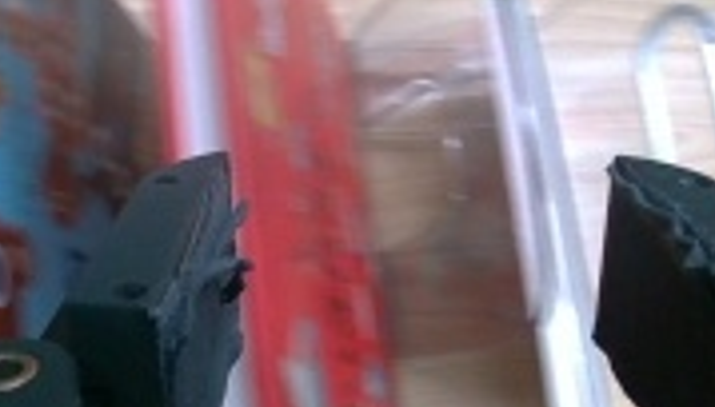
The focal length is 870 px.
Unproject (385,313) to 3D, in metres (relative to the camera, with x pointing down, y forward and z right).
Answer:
(0.047, 0.373, 0.012)

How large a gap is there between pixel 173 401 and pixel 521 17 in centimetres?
23.0

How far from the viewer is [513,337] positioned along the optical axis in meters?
0.395

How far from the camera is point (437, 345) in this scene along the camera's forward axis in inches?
14.98

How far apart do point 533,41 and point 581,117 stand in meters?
0.160

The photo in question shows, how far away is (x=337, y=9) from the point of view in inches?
15.69

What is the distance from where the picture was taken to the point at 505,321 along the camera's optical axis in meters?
0.394

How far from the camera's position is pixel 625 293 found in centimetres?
10.2

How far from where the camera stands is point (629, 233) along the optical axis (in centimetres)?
10.1

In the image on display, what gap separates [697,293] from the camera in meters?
0.086

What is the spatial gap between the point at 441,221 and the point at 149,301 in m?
0.326

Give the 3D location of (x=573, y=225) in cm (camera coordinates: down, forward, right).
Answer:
(0.7, 27.3, 6.7)

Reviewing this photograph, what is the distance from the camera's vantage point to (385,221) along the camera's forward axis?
15.16 inches

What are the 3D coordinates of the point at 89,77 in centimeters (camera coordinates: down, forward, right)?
(-3.3, 22.7, -7.1)

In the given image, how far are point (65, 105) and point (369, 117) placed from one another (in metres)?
0.203

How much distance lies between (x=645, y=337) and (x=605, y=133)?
0.356 metres

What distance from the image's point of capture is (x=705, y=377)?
85mm
